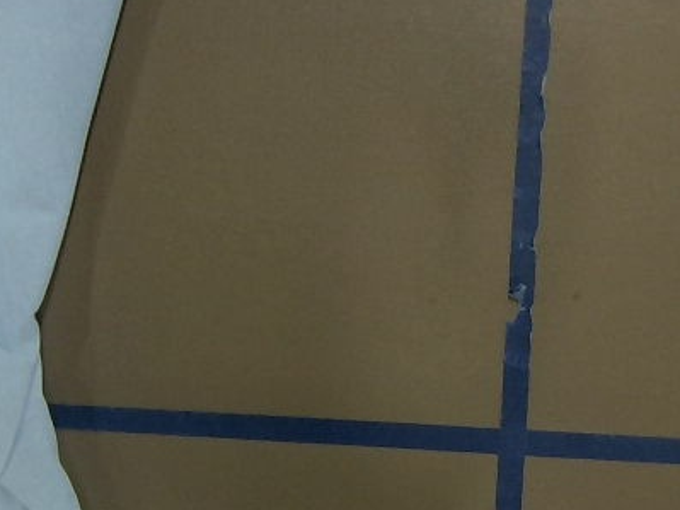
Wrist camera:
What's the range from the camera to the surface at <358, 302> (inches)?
11.8 in or so.

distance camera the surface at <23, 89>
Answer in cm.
Roughly 30.9 cm.

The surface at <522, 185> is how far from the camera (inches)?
It's 11.6 in away.

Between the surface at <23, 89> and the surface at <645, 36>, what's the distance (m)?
Close to 0.238 m.

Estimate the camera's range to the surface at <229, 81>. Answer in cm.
Its depth is about 30.5 cm.

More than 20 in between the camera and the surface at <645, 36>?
No

